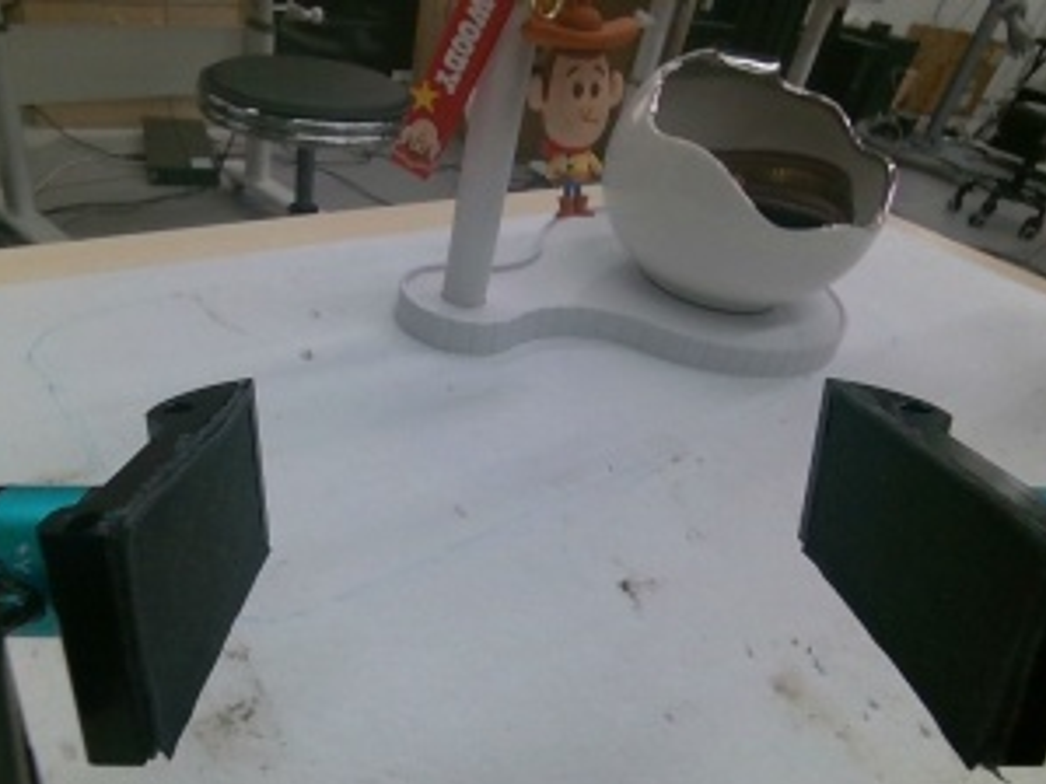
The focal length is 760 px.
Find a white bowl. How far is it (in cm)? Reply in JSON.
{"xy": [743, 236], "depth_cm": 32.9}
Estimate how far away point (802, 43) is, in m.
2.454
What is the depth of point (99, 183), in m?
1.991
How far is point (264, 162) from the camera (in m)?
2.054
